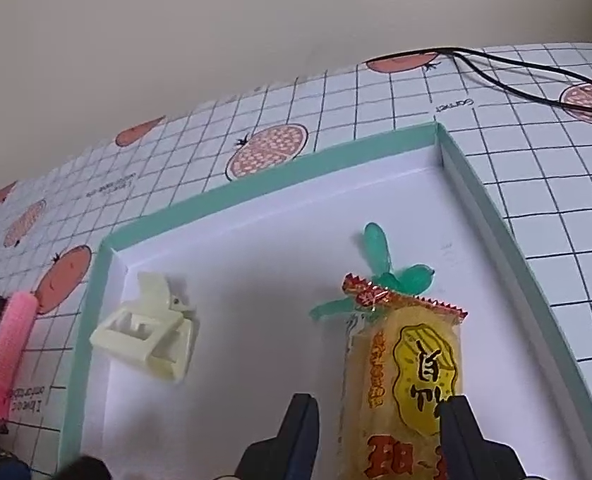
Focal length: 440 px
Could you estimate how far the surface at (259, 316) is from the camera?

Approx. 0.222 metres

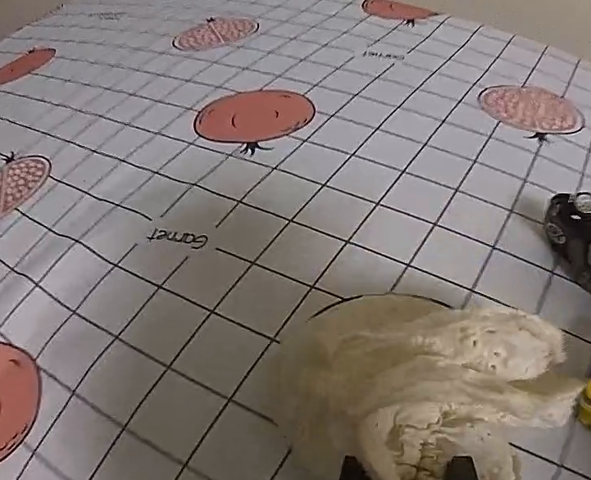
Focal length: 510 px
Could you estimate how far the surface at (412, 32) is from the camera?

Approx. 0.384 metres

